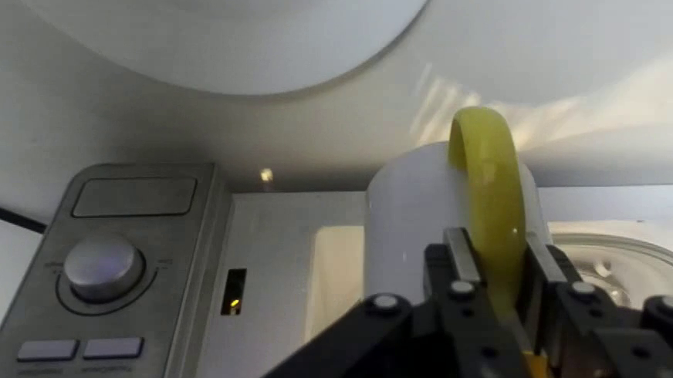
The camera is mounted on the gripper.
<question>What's the depth of the mug at 414,209 in this frame?</question>
<answer>Maybe 19 centimetres.</answer>
<question>Which of point 349,17 or point 623,227 is the shorter distance from the camera?</question>
<answer>Point 349,17, it seems.</answer>
<question>Compute the depth of point 256,336 in camera coordinates.</question>
<answer>Looks like 26 centimetres.</answer>
<question>What's the 3D distance the mug at 414,209 to point 25,183?</question>
<answer>They're about 27 centimetres apart.</answer>
<question>Depth estimate for point 164,167, please.</question>
<answer>It's about 31 centimetres away.</answer>
